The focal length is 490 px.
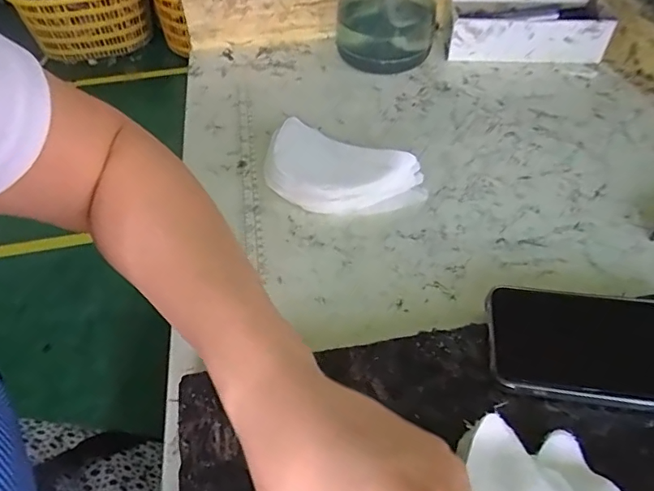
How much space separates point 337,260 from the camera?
0.404 m

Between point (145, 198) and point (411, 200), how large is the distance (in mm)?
250

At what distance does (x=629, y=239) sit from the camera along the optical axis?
412mm

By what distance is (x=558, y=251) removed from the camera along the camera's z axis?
40.6 cm

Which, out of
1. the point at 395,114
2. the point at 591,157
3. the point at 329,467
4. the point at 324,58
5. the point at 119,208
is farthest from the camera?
the point at 324,58

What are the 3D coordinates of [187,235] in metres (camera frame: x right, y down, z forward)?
(-0.076, -0.005, 0.267)

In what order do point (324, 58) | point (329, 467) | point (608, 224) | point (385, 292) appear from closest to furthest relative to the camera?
point (329, 467) → point (385, 292) → point (608, 224) → point (324, 58)

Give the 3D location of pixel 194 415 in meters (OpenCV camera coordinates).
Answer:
(-0.079, 0.102, 0.291)

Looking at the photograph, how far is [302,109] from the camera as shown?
1.858ft

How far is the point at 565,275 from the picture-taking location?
15.40 inches

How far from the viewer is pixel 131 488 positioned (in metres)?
0.359

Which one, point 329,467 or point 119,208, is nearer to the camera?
point 329,467

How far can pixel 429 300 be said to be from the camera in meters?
0.375

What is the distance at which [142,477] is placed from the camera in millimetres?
378

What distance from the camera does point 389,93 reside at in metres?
0.577

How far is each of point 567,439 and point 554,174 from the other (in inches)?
11.05

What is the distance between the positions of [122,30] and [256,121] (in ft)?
6.573

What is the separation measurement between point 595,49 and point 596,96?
87mm

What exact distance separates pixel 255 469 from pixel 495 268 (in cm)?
26.6

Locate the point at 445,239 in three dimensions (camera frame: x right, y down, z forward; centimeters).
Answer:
(10.0, -0.5, 41.7)

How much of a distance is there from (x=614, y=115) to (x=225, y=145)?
0.415 meters

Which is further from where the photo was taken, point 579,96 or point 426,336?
point 579,96

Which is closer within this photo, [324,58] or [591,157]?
[591,157]
